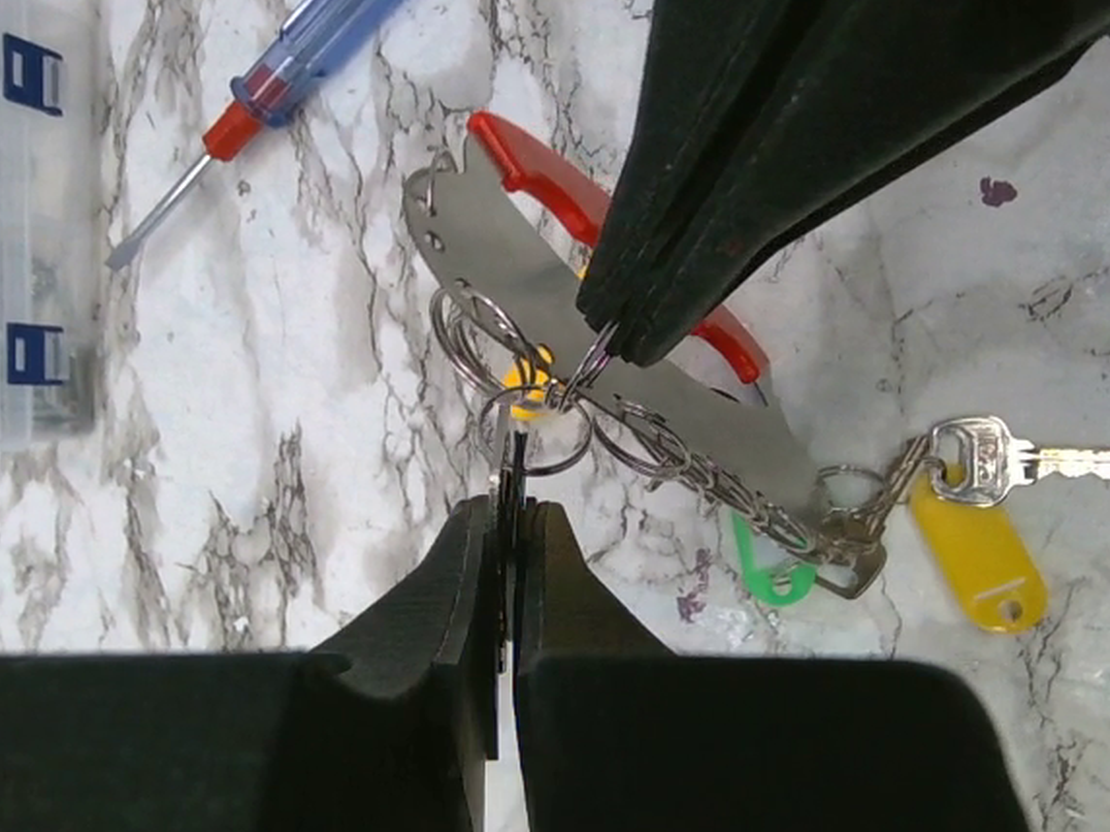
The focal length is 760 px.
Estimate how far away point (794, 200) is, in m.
0.087
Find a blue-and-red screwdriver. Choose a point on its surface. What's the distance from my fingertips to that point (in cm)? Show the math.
Where the fingertips would meet: at (515, 518), depth ~ 14.9 cm
Blue-and-red screwdriver: at (292, 66), depth ~ 28.6 cm
Forward = object depth - fingertip depth = 28.6 - 14.9 = 13.7 cm
Right of the fingertips ~ -9.1 cm
Down from the fingertips ~ -15.4 cm
Straight-line distance = sqrt(forward**2 + right**2 + down**2) = sqrt(13.7**2 + (-9.1)**2 + (-15.4)**2) = 22.5 cm
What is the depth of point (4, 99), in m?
0.311
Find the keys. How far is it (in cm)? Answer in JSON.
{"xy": [990, 456], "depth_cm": 21.4}
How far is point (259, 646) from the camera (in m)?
0.325
